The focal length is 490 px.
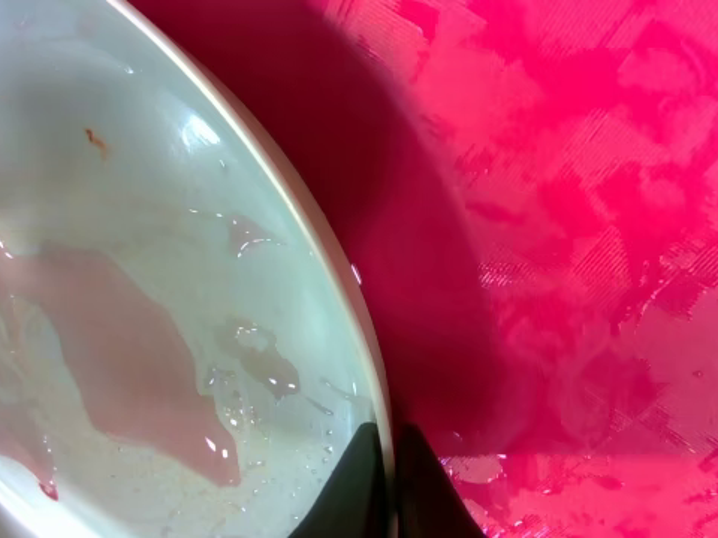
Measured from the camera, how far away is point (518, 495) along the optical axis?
3.61 inches

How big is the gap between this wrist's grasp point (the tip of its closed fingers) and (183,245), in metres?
0.055

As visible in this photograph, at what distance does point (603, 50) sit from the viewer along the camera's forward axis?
2.50 inches

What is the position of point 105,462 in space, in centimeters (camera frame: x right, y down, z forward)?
(-6.5, 5.0, 12.8)

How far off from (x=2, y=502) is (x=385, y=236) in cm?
14.2

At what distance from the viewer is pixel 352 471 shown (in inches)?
2.81

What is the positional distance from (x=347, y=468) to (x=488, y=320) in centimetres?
3.3

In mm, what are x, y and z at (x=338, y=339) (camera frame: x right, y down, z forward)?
(-3, 13, 88)

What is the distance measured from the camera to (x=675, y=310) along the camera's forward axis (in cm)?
7.1

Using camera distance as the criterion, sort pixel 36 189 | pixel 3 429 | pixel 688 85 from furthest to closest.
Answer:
pixel 3 429, pixel 36 189, pixel 688 85

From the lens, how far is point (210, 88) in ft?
0.269

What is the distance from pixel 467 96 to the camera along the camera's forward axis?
7.2cm

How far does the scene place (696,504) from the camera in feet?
0.259

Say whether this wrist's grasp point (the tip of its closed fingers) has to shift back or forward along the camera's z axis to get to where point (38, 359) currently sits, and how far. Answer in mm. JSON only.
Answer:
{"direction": "forward", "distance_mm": 31}

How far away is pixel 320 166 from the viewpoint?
0.278ft

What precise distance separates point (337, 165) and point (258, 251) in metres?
0.021

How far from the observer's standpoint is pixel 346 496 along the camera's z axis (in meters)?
0.065

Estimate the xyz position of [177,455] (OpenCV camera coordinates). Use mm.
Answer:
(-43, 44, 117)

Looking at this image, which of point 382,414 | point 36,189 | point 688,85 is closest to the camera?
point 688,85

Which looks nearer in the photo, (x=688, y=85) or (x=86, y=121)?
(x=688, y=85)

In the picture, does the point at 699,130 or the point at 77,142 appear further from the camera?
the point at 77,142

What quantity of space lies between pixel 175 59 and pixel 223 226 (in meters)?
0.029

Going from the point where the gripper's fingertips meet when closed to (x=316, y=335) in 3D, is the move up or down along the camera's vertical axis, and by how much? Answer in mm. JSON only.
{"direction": "up", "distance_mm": 22}

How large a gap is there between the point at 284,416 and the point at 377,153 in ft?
0.185

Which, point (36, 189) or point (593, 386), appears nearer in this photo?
point (593, 386)

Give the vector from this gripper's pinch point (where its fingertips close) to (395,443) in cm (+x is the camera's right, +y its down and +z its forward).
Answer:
(0.2, 0.0, 0.1)
